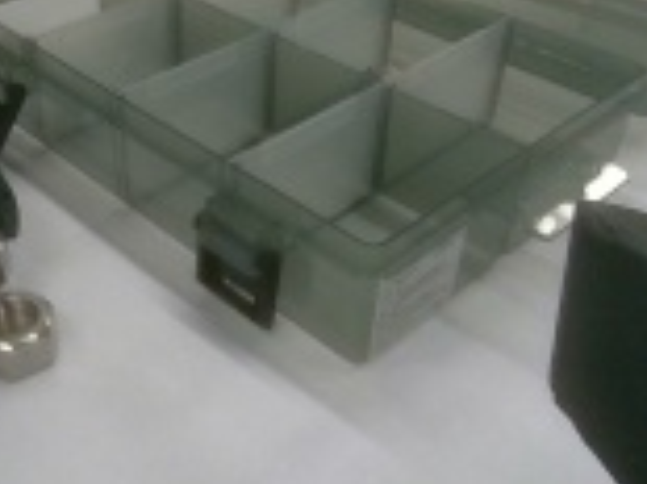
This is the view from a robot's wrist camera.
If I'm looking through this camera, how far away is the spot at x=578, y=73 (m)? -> 0.302 meters
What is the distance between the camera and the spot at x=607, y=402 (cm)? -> 9.6 centimeters
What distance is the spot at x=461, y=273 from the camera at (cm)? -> 25.4 centimeters
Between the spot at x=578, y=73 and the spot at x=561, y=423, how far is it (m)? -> 0.123 meters
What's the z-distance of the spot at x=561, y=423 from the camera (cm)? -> 23.0 centimeters
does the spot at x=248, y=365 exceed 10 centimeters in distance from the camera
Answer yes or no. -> Yes
